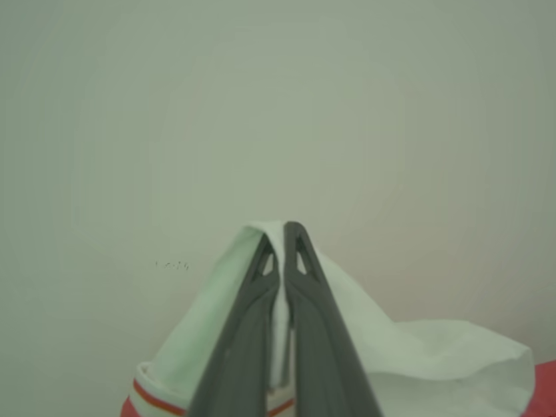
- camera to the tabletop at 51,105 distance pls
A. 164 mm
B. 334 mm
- A. 164 mm
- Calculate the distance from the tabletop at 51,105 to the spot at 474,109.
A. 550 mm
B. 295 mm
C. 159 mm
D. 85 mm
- B. 295 mm
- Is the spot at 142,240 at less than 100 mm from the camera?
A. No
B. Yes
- A. No
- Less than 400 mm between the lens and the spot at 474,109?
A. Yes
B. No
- A. Yes
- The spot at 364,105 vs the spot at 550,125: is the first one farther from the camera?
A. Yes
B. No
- B. No
